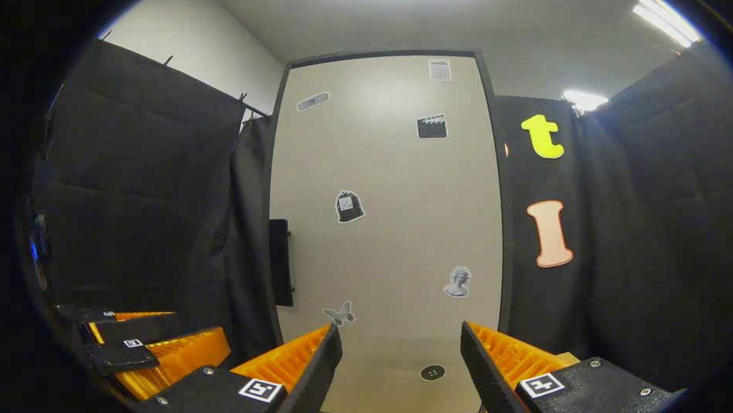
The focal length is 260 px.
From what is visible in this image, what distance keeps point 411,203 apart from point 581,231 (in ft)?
2.949

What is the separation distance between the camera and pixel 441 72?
13.01 inches

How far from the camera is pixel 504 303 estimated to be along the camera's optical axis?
266mm

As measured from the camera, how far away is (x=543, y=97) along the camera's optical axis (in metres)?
0.973

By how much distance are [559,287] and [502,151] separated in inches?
30.96

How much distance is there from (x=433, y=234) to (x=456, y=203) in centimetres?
5.4

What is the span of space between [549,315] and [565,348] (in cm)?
21.7

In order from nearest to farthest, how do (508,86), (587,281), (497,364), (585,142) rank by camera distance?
(497,364), (587,281), (585,142), (508,86)

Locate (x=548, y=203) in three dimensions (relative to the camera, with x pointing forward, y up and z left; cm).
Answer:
(79.0, 2.0, -71.2)

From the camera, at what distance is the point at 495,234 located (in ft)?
0.940

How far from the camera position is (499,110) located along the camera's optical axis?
960 mm

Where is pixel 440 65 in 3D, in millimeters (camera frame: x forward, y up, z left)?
(333, 264, -110)

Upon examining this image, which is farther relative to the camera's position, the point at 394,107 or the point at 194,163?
the point at 194,163

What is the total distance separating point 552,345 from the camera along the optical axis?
61.4cm

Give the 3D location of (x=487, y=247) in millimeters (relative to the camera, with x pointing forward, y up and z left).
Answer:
(286, -59, -153)

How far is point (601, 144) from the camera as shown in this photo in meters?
0.697

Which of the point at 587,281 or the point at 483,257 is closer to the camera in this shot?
the point at 483,257

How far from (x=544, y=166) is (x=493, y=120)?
773 millimetres

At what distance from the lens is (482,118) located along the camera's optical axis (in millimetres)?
310

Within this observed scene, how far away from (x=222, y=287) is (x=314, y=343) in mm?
939

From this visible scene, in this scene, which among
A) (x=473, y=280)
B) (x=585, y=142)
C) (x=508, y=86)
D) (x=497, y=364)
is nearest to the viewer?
(x=497, y=364)

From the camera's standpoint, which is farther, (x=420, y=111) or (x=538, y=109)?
(x=538, y=109)

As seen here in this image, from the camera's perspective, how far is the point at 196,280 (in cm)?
76.4
